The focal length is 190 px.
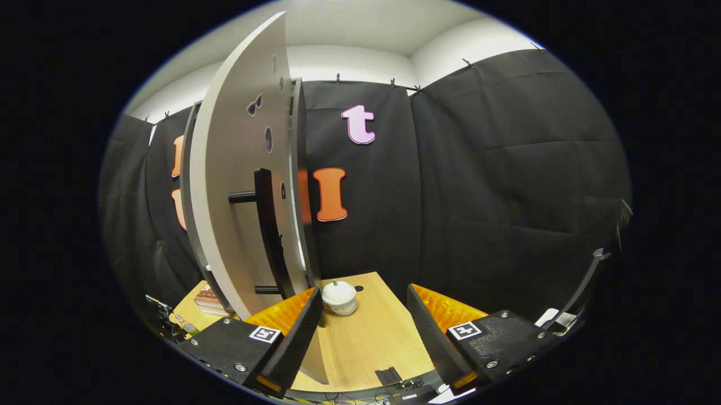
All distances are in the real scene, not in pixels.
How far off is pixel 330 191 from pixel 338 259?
1.502 feet

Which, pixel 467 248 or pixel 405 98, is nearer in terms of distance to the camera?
pixel 467 248

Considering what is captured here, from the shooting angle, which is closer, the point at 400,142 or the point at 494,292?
the point at 494,292

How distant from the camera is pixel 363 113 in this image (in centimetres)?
98.4

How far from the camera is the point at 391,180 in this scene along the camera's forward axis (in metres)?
1.050

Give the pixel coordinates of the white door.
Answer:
(237, 185)

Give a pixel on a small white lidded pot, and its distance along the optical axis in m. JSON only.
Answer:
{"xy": [338, 297], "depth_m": 0.585}

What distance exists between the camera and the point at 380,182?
103.9 centimetres

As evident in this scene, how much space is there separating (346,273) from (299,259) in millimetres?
672

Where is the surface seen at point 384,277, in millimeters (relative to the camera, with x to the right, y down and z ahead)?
(149, 523, 1089)

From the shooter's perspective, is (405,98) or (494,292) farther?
(405,98)

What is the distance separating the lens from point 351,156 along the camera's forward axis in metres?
0.992

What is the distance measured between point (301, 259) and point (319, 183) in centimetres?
58.0

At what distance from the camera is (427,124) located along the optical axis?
0.978 m

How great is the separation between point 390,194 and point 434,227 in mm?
352

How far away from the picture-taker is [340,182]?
0.992 metres

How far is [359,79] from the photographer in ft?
3.353

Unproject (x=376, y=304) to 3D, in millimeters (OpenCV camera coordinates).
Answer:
(65, 480, 670)

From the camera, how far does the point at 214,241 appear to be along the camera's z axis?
0.093 meters
